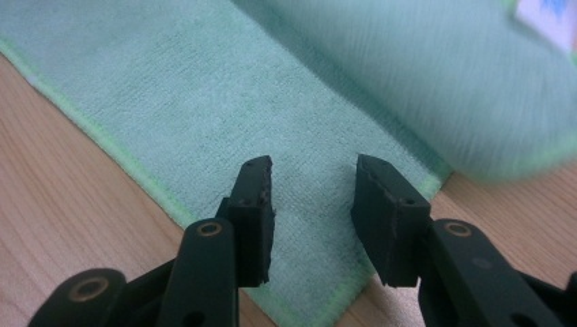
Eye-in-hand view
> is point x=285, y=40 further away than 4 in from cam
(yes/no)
Yes
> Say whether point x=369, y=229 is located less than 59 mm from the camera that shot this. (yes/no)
No
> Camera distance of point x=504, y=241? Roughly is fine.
11 cm
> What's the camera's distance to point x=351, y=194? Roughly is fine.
10 cm
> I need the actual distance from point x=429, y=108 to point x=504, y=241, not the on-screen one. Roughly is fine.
6 cm
